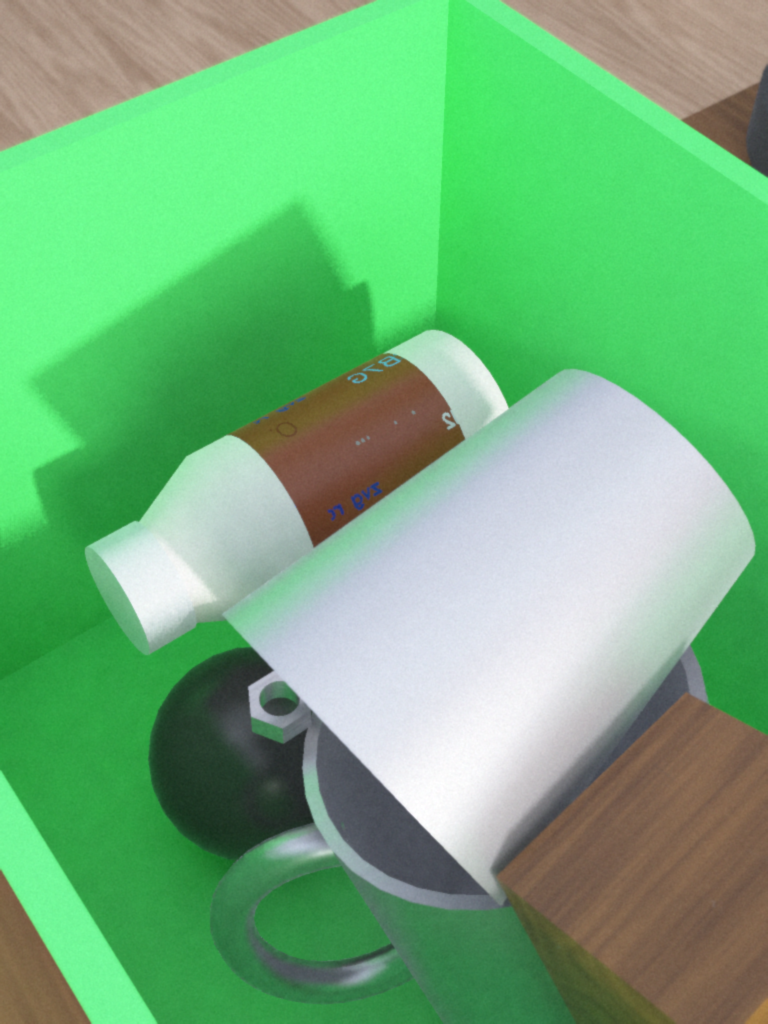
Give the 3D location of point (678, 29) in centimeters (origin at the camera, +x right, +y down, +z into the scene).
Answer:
(48.8, -80.0, 210.8)

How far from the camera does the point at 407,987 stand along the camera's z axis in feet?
1.08

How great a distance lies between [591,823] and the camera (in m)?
0.21

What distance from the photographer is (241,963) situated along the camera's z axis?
0.29 m

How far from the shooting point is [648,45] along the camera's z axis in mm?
2079

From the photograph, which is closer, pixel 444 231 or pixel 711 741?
pixel 711 741

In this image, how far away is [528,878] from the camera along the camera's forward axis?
208mm

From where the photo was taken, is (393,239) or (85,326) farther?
(393,239)

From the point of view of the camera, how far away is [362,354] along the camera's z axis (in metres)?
0.39

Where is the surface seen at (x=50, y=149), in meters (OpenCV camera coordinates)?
(-0.073, -0.079, 0.278)

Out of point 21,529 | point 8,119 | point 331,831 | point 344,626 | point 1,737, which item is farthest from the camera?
point 8,119

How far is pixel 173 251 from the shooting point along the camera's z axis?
0.32m

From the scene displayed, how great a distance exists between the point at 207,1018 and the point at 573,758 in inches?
6.25

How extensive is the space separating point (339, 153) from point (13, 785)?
20.0cm

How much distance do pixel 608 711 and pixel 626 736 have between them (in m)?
0.11

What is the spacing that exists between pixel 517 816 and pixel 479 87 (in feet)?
0.65

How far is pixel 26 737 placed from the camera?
1.231ft
